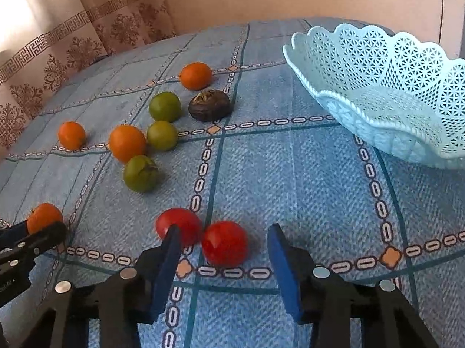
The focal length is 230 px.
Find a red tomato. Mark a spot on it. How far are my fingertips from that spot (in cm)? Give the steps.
Where the fingertips would meet: at (225, 236), depth ~ 12.9 cm
Red tomato: at (224, 241), depth ~ 11.9 cm
Forward = object depth - fingertip depth = 11.9 - 12.9 = -1.0 cm
Right of the fingertips ~ 0.0 cm
Down from the fingertips ~ 0.0 cm
Total distance = sqrt(forward**2 + right**2 + down**2) = sqrt((-1.0)**2 + 0.0**2 + 0.0**2) = 1.0 cm
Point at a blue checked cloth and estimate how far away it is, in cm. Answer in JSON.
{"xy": [370, 215], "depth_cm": 11.9}
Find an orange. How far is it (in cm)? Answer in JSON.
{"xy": [127, 143], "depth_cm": 19.4}
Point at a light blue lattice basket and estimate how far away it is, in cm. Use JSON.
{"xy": [407, 73], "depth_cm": 17.5}
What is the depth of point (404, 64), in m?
0.176
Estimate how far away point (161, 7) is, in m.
0.910
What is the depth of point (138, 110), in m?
0.276
